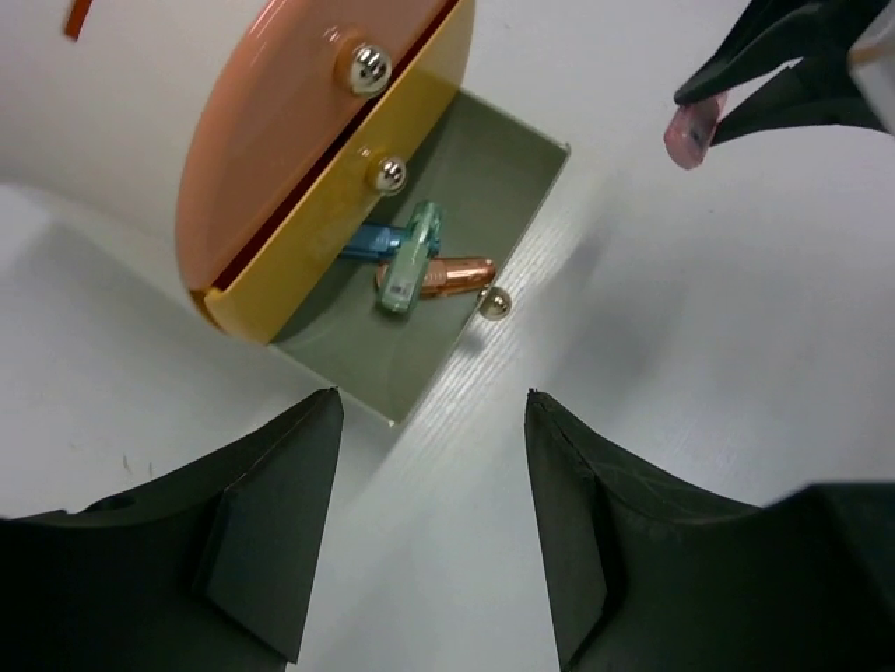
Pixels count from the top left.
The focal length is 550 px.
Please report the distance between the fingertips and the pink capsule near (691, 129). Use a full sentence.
The separation between the fingertips and the pink capsule near (691, 129) measures 24.2 cm.
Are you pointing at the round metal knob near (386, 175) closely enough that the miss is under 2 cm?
nope
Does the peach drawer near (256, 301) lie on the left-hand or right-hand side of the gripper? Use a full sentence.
Horizontally, the peach drawer near (256, 301) is offset from the gripper to the left.
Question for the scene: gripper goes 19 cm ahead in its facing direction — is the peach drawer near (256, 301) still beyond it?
nope
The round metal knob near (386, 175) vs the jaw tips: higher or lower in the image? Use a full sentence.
In the image, the round metal knob near (386, 175) appears higher than the jaw tips.
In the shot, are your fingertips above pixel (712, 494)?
Yep.
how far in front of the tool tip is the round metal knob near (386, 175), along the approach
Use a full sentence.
The approach-axis offset between the TCP and the round metal knob near (386, 175) is 16.9 cm.
